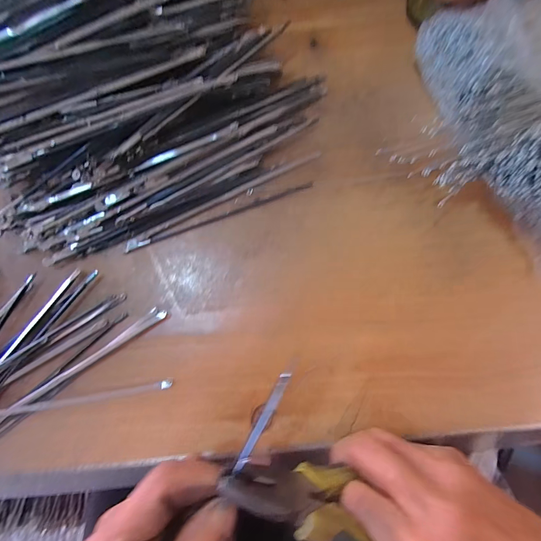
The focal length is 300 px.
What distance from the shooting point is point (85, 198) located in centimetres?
24.4

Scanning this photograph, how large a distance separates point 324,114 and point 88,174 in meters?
0.207

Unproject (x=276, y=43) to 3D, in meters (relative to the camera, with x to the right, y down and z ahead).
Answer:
(0.006, -0.215, 0.283)

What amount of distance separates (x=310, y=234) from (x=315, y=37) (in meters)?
0.198

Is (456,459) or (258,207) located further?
(258,207)

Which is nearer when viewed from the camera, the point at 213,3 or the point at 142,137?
the point at 142,137

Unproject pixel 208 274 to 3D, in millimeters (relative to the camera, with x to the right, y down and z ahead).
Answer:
(-51, 3, 247)

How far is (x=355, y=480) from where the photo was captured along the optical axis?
16.9 cm

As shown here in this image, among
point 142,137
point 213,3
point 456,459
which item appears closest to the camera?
point 456,459

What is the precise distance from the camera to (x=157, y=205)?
242 mm

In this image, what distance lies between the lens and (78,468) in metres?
0.222

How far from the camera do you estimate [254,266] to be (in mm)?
249

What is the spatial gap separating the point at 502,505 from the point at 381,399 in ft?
0.281

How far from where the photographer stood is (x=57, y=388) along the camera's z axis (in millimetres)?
228

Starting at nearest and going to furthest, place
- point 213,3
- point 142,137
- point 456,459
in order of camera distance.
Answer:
point 456,459
point 142,137
point 213,3

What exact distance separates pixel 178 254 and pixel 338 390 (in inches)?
6.65

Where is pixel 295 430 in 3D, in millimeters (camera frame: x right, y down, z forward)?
(19, 122, 227)

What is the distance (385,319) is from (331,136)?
16.6 cm

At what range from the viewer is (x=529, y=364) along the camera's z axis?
233 millimetres

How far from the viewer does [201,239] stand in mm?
252

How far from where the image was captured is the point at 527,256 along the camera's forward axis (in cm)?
23.8

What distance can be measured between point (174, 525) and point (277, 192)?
23.1cm
